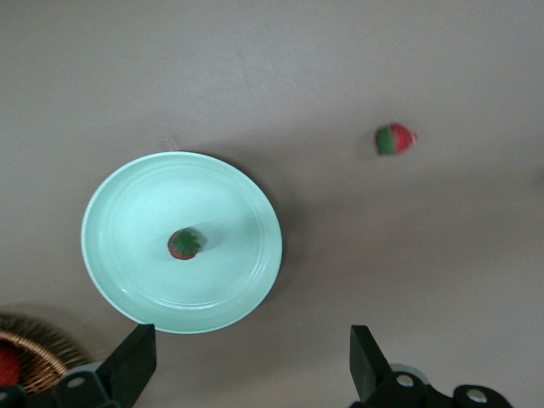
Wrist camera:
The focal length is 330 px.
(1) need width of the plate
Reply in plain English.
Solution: The plate measures 7.8 inches across.
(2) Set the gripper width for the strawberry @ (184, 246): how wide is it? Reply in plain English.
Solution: The width of the strawberry @ (184, 246) is 1.2 inches.
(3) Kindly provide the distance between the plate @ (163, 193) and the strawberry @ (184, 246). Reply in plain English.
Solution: In the real scene, the plate @ (163, 193) and the strawberry @ (184, 246) are separated by 2.3 inches, point to point.
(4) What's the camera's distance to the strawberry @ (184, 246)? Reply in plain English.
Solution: From the look of it, the strawberry @ (184, 246) is 12.8 inches from the camera.
